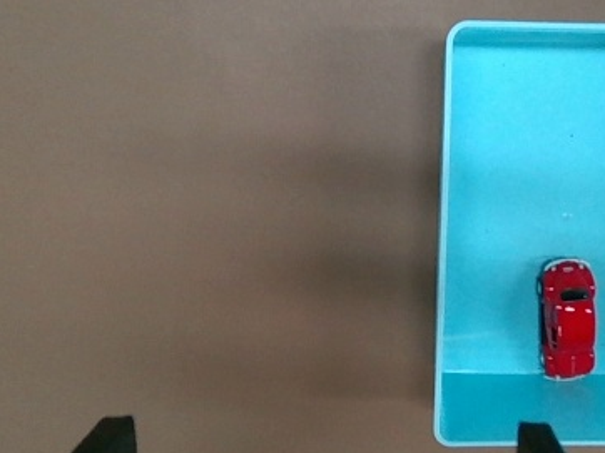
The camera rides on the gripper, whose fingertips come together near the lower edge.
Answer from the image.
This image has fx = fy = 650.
(1) Suppose you drive the end effector forward by 83 centimetres. Would you still come up short of the toy at 565,279? Return a boolean.
Solution: false
(2) How far left or right should I steer the arm to line up with the toy at 565,279? Round it.
Solution: right by 18 centimetres
